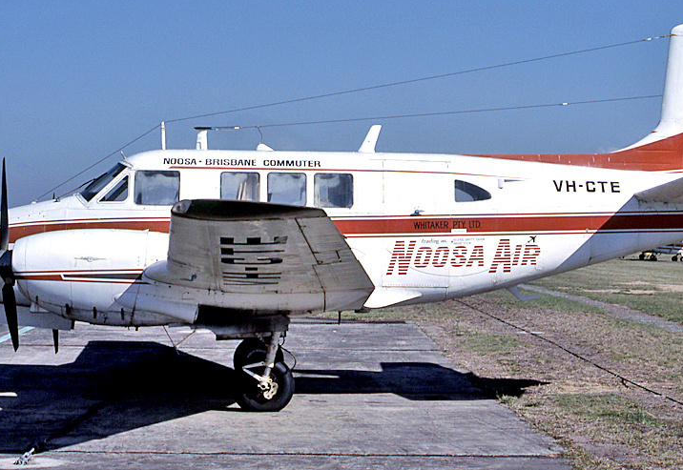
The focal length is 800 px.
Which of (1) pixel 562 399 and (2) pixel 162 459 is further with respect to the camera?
(1) pixel 562 399

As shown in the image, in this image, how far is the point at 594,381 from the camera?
12966mm

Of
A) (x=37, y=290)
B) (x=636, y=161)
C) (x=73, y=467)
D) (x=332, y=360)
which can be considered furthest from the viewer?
(x=332, y=360)

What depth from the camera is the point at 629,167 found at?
12471 millimetres

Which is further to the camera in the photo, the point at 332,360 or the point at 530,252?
the point at 332,360

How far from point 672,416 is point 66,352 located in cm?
1075

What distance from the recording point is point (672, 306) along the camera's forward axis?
24668 millimetres

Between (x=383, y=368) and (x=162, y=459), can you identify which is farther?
(x=383, y=368)

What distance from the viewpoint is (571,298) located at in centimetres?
2734

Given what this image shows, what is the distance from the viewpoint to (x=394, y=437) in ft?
31.6

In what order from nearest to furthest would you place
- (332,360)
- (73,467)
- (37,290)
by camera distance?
(73,467) < (37,290) < (332,360)

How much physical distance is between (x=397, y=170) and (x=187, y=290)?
350cm

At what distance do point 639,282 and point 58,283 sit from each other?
3104cm

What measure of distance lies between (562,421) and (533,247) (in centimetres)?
266

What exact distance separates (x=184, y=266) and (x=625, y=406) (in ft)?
20.9

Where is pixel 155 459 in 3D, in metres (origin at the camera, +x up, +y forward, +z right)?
(-2.35, 8.53, -1.96)

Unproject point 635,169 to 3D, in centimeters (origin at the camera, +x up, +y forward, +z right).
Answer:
(104, 1247, 465)

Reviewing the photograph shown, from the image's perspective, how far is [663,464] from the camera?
8.42 metres

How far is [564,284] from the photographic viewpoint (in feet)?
113

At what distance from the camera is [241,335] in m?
10.9

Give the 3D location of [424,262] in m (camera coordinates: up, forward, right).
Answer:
(-0.40, 11.57, 1.21)

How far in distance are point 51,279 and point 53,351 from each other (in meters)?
5.82

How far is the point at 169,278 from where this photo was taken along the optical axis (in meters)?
10.0
